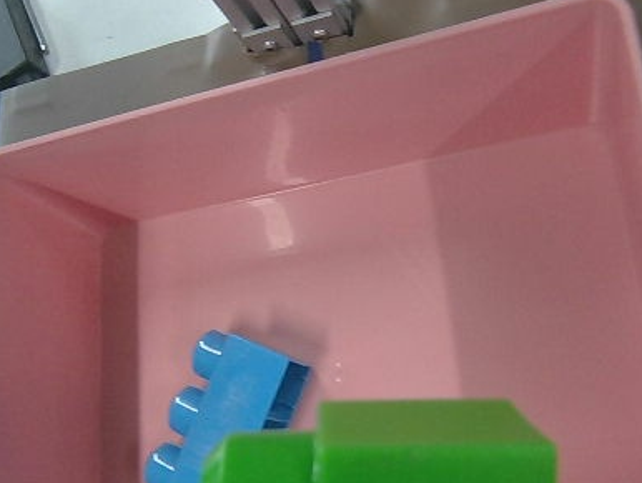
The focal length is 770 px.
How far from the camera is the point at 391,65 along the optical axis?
34.7 centimetres

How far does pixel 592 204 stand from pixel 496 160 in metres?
0.054

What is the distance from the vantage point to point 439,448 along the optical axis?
12.1 centimetres

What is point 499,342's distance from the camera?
15.10 inches

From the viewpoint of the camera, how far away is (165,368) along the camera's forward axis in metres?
0.442

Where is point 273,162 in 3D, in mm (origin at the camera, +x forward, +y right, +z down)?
(421, -26, -43)

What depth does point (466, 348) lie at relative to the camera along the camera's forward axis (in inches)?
15.28

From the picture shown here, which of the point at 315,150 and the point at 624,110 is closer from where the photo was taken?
the point at 624,110

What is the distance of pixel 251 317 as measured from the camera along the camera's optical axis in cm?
43.3

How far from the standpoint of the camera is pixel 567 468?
1.167ft

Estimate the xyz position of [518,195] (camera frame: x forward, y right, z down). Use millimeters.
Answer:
(403, 102, -23)

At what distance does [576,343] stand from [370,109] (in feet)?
0.492

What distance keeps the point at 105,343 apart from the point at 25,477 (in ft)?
0.324

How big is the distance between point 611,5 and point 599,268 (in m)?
0.127

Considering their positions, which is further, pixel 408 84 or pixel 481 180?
pixel 481 180

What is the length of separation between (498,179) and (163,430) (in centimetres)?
22.9

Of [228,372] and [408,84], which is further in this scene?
[228,372]

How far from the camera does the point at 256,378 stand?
38.6cm

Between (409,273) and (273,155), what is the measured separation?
9.6cm

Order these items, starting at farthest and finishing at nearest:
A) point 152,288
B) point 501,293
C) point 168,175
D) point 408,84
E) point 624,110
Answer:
point 152,288 > point 168,175 > point 501,293 > point 408,84 > point 624,110

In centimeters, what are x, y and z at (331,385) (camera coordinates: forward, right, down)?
(40.6, 0.6, 7.6)

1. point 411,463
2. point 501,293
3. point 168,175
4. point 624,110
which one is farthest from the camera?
point 168,175

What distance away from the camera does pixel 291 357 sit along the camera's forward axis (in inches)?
16.44
